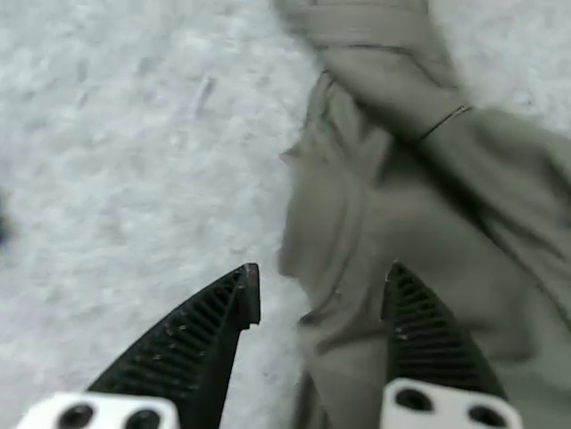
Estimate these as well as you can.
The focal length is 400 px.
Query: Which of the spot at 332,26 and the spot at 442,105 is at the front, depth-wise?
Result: The spot at 442,105 is closer.
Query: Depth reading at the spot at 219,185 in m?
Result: About 0.195 m from the camera.
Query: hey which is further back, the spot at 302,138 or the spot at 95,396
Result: The spot at 302,138, it's more distant.
